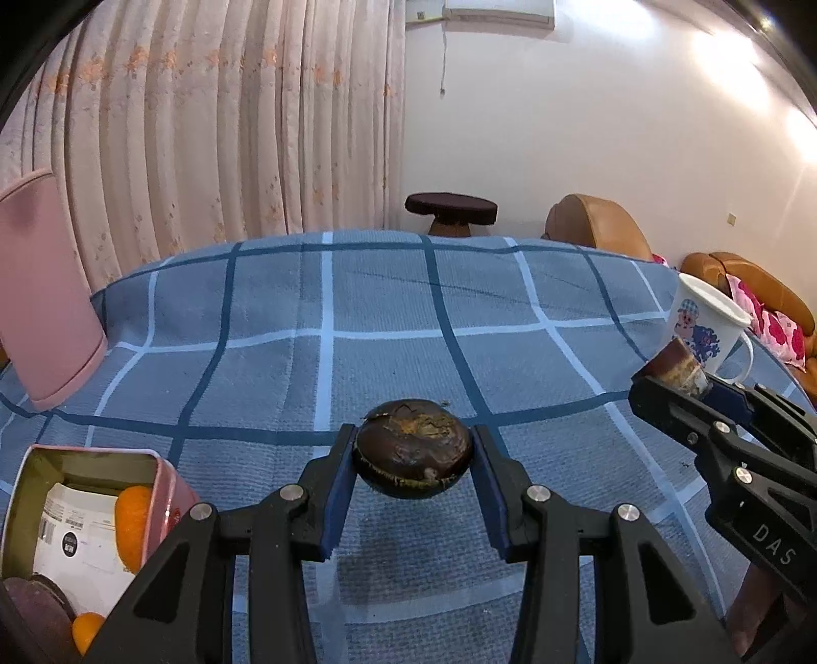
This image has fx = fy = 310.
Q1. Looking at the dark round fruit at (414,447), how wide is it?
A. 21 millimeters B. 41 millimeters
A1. B

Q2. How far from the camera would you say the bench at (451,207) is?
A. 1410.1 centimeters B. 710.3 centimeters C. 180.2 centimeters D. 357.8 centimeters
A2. C

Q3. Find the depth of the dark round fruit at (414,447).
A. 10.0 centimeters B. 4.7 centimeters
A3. A

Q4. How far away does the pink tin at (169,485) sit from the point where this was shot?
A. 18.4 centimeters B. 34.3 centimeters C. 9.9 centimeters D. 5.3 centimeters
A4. C

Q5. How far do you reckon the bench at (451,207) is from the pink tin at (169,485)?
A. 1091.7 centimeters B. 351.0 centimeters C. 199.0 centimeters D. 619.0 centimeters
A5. C

